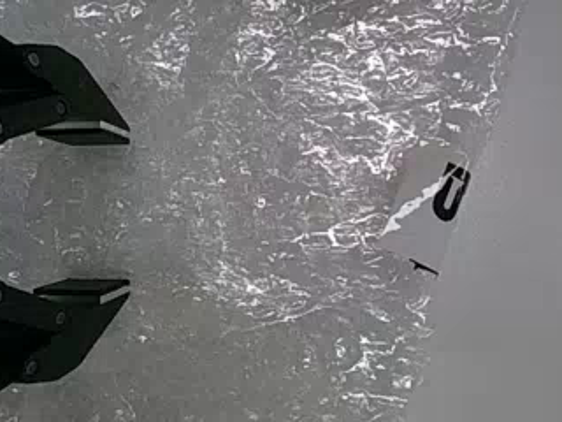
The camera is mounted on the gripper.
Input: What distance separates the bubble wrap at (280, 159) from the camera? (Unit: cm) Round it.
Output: About 17 cm.
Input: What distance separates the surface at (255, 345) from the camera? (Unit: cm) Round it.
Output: About 18 cm.
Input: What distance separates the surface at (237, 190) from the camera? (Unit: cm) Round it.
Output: About 17 cm.
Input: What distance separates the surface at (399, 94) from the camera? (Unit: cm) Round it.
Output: About 17 cm.
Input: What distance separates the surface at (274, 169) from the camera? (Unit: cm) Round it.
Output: About 17 cm.
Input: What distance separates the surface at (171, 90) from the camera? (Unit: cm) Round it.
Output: About 18 cm.
